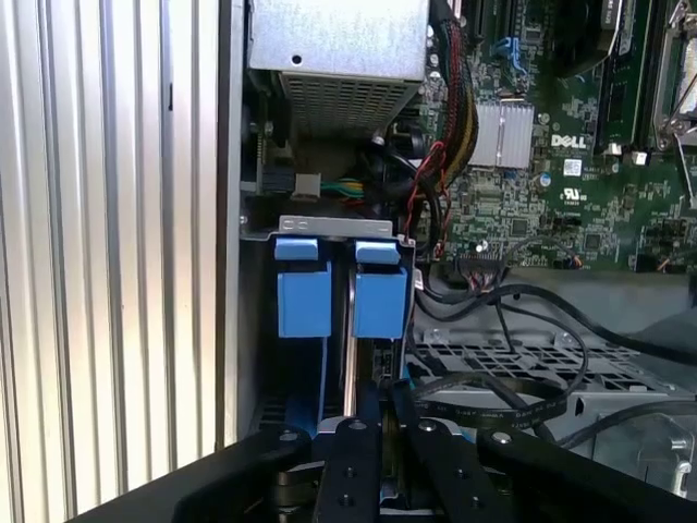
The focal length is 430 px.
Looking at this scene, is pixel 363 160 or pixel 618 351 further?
pixel 618 351

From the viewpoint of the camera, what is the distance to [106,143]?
0.311 meters

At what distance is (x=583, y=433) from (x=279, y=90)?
0.237 m

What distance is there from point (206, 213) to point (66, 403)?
18.0 cm

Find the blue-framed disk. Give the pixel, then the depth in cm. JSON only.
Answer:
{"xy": [379, 300], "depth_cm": 17.2}

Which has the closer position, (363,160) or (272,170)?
(272,170)

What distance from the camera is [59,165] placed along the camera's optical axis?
1.004ft

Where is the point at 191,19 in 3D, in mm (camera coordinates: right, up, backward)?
(-112, 178, -307)

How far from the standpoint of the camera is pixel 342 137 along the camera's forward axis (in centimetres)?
28.1

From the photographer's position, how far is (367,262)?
168 mm

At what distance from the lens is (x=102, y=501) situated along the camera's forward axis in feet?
1.107

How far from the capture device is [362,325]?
0.174 m

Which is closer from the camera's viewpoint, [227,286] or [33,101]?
[227,286]

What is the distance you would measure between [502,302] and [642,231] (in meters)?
0.116

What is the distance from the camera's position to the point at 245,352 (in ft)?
0.599

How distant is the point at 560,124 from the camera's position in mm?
304

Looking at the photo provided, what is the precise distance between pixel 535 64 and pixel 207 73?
0.233 meters

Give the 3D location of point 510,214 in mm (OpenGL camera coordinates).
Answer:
(117, 38, -311)
